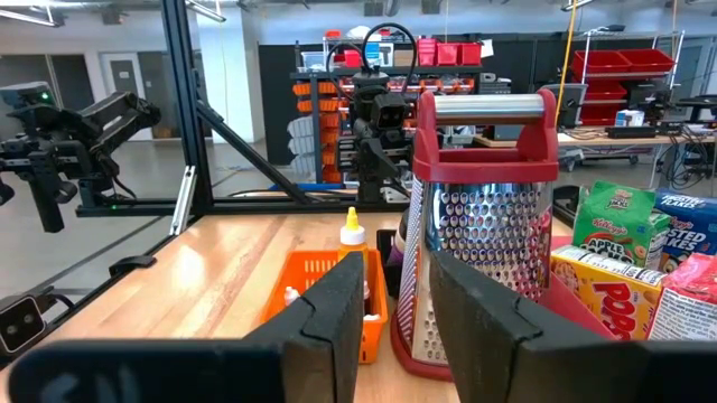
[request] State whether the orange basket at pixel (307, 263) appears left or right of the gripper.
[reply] Left
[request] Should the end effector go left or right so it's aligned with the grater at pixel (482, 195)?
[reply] Right
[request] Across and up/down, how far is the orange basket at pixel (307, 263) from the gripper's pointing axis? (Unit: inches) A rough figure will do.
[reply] Left by 3 in, then down by 7 in
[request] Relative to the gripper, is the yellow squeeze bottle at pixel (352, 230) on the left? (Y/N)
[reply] Y
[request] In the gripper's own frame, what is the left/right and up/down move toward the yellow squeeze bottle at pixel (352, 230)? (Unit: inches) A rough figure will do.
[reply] Left by 1 in, then down by 4 in
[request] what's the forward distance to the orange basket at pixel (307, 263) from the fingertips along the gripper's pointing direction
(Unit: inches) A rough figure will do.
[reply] Approx. 12 in
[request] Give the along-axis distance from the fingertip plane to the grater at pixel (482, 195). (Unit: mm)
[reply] Approx. 175 mm
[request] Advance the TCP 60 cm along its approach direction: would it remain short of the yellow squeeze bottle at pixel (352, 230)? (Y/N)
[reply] N
